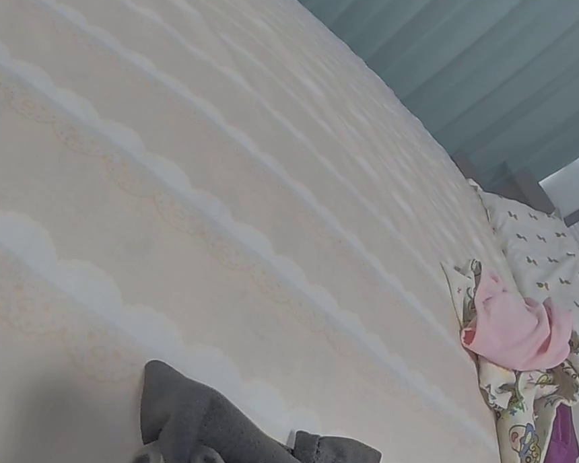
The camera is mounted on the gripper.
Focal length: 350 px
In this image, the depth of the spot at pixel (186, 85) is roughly 0.225m.
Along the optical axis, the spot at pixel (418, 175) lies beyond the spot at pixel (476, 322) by 0.235m.
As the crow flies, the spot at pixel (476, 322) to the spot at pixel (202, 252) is 0.351m.
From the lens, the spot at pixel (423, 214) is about 0.495m away.
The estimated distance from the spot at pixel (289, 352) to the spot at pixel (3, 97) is 0.178m.
